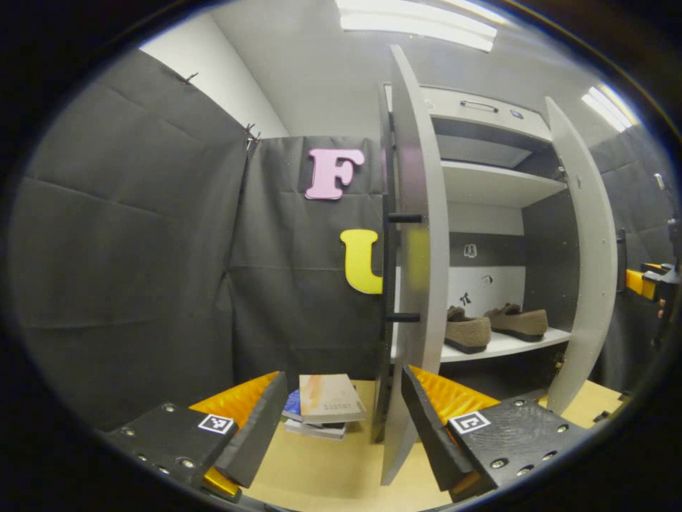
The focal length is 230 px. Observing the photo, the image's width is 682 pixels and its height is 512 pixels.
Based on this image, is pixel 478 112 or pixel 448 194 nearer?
pixel 478 112

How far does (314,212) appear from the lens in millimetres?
1068

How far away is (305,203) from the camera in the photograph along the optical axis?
1069 mm

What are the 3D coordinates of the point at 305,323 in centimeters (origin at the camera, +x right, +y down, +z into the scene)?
(-16.6, 35.8, 100.2)

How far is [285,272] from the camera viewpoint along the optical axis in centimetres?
101.5

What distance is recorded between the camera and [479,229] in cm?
67.9

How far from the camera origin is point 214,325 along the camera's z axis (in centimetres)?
84.1

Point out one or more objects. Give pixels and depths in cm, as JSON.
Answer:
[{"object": "cabinet shelf", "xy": [508, 346], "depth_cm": 39.2}]

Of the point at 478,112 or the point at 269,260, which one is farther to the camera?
the point at 269,260

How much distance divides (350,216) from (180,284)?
0.829 metres

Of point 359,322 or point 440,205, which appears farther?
point 359,322

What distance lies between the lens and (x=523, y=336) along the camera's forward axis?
1.303 ft

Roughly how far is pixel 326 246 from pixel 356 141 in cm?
72.3

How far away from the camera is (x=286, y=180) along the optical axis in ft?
3.508

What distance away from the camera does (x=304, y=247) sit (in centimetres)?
104.1

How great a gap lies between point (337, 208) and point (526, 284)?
0.915 meters

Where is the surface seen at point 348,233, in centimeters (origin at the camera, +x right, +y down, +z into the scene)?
(3.5, -11.9, 105.5)

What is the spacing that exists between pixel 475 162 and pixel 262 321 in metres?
1.164
